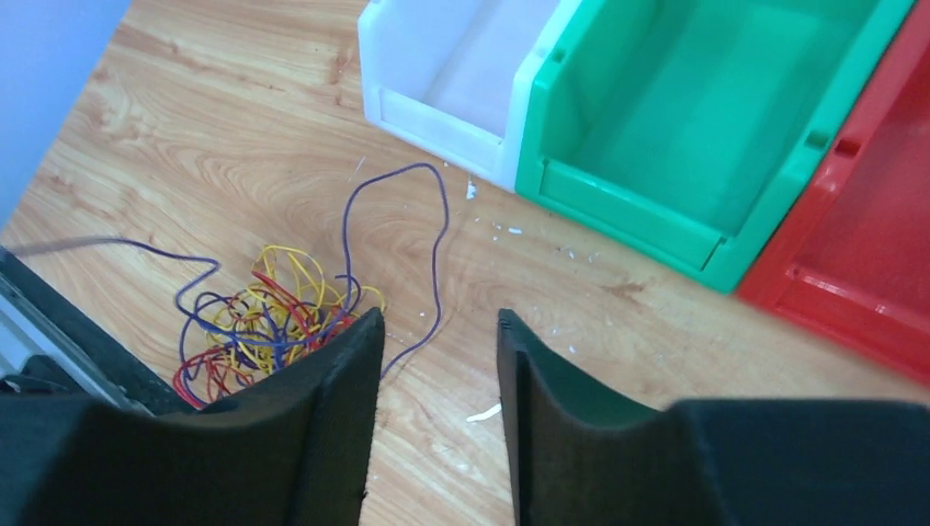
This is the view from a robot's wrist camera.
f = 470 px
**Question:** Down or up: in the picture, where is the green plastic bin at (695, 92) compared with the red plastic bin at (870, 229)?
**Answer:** up

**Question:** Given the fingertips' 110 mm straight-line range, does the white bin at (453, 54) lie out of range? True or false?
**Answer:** true

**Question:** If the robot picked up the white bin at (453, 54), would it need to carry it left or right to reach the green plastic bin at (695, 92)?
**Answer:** right

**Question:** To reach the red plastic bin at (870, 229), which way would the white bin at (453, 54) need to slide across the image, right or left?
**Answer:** right

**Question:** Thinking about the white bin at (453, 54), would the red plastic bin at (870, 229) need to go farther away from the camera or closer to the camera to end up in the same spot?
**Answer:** farther

